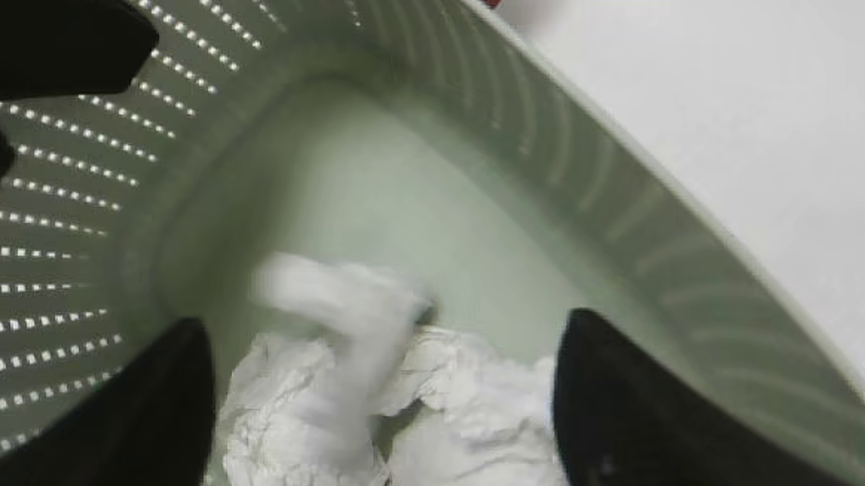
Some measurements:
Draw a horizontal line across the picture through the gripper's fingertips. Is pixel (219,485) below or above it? below
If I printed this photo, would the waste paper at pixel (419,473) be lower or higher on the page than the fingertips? lower
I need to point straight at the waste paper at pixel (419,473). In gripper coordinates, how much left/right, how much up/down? right by 1.2 centimetres / down by 9.9 centimetres
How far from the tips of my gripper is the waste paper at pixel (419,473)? 13.0 centimetres
